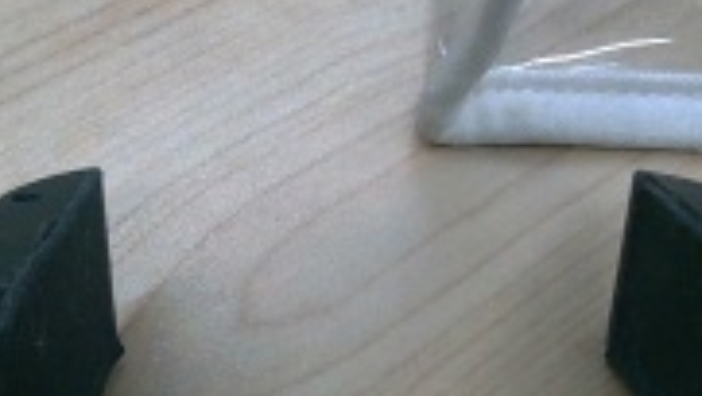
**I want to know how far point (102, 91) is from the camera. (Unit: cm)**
approx. 12.2 centimetres

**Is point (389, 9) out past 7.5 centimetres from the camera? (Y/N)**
Y

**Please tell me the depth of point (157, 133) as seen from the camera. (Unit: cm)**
approx. 11.9 centimetres

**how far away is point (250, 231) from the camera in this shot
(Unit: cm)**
approx. 11.2 centimetres

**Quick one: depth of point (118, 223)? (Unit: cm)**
approx. 11.2 centimetres

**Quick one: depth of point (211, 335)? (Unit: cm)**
approx. 10.5 centimetres

